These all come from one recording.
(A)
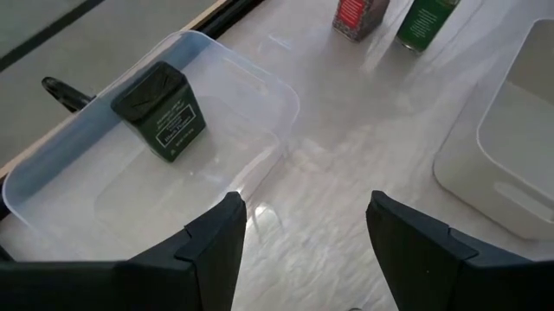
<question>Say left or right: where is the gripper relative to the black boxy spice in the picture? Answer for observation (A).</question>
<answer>right</answer>
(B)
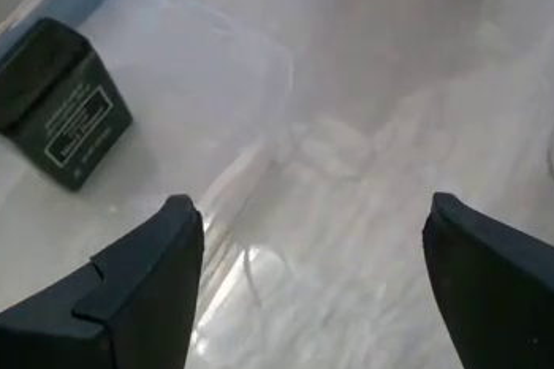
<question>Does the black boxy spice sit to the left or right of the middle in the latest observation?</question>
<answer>left</answer>
